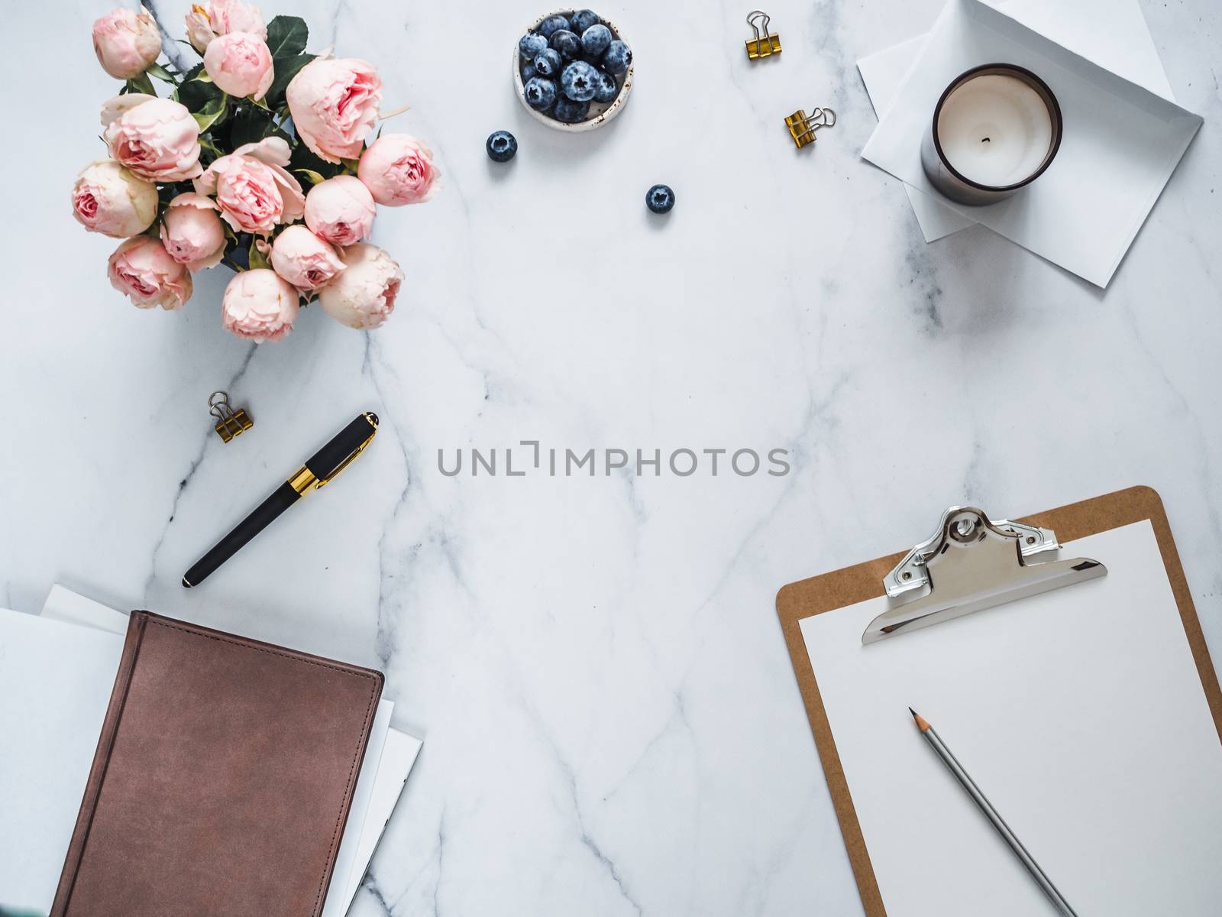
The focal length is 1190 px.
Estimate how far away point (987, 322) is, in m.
0.705
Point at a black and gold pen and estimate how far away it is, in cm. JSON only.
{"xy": [290, 494], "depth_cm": 67.3}
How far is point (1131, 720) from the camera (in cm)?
69.2
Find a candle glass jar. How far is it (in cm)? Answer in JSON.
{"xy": [991, 134], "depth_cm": 68.1}
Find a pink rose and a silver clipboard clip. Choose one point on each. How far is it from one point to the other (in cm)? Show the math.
Pink rose: at (254, 186), depth ≈ 52.1 cm
Silver clipboard clip: at (974, 572), depth ≈ 68.6 cm
Difference in the image plane ≈ 40.9 cm
Depth difference = 68.6 − 52.1 = 16.5 cm
Straight-line distance = √(difference in the image plane² + depth difference²) = √(40.9² + 16.5²) = 44.1 cm
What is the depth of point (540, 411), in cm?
69.6
